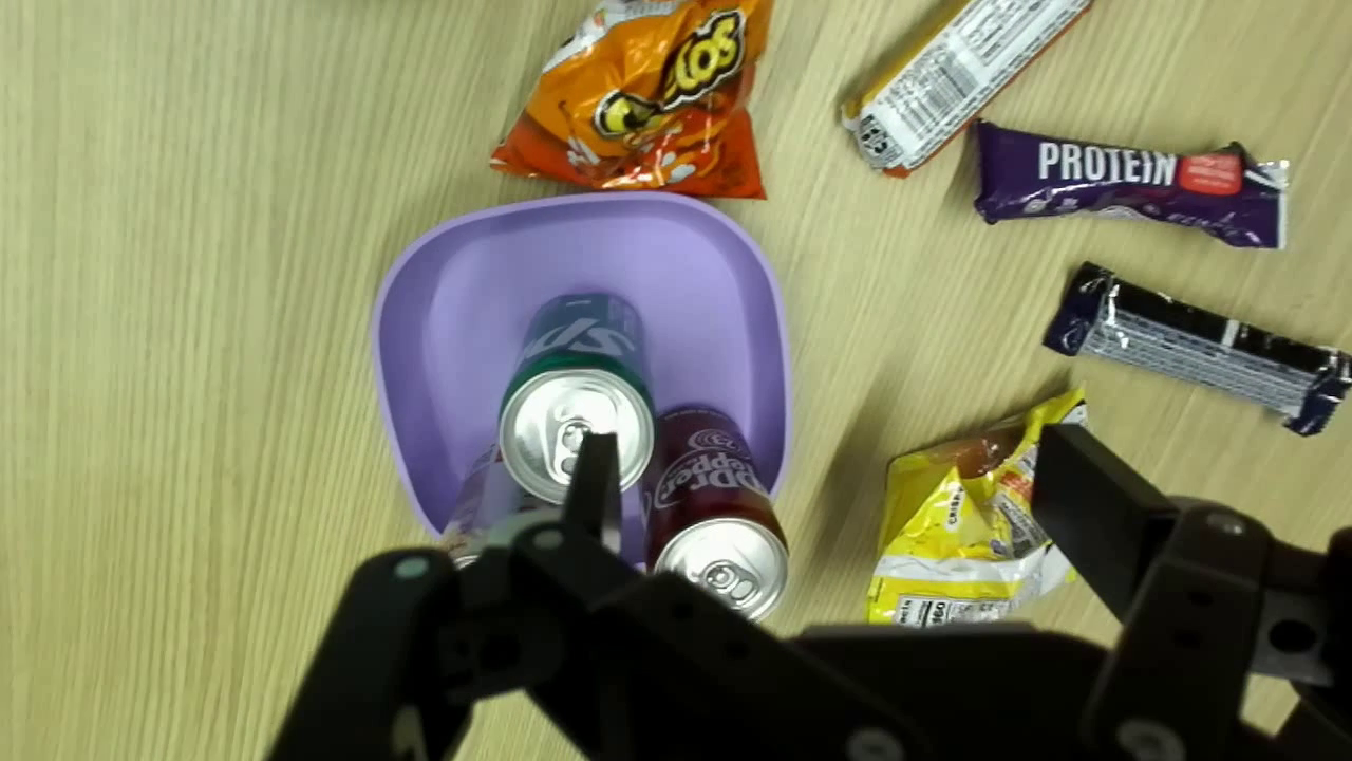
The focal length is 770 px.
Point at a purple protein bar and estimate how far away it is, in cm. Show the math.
Pixel: (1213, 191)
Edge pixels: (982, 172), (1285, 199)
Size in the image = sqrt((1285 - 982)^2 + (199 - 172)^2) = 304 px
Physical size ≈ 13.6 cm
Distance from the camera = focal length * physical size / size in the image = 770 * 13.6 / 304 = 34.4 cm
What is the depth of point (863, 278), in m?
0.373
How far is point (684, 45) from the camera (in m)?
0.275
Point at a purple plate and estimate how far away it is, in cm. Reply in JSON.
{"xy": [650, 246], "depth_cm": 35.9}
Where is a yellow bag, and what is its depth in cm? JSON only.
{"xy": [969, 561], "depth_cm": 37.3}
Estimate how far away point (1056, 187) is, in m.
0.336
